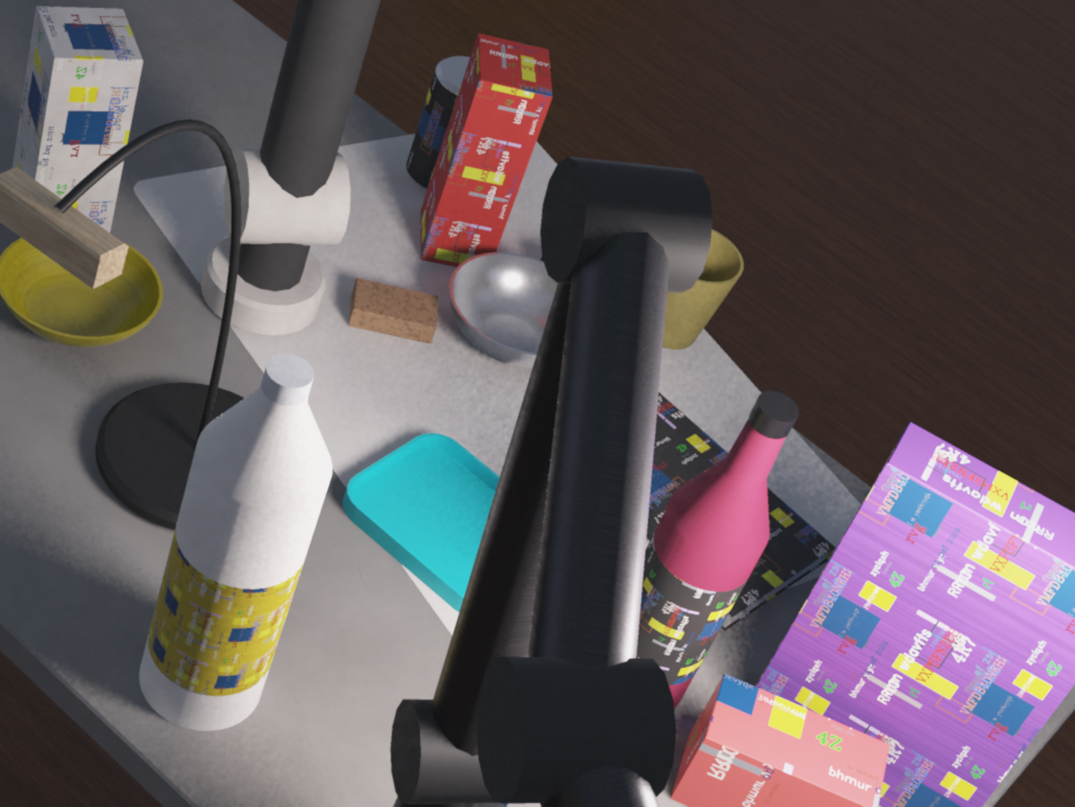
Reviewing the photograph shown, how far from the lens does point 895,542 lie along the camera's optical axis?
1.40 metres

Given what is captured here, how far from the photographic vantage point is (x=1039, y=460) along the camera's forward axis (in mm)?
3230

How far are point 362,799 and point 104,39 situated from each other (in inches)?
25.70

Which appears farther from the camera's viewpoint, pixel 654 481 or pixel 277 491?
pixel 654 481

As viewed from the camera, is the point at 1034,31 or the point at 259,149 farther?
the point at 1034,31

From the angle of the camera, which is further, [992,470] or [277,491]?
[992,470]

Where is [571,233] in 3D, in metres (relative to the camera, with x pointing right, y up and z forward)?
(0.017, 0.087, 1.020)

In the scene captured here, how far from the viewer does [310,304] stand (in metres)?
1.71

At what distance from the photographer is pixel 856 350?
3.30 meters

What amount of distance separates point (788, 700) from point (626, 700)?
670 mm

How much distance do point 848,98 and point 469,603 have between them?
2.87 m

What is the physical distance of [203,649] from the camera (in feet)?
4.41

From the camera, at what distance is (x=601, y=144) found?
3512 millimetres

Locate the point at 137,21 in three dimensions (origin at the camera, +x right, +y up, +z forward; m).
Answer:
(-0.398, 0.379, 1.986)

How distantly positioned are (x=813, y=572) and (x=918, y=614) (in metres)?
0.28

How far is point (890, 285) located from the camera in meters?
3.46

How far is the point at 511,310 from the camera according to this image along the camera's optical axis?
1826mm

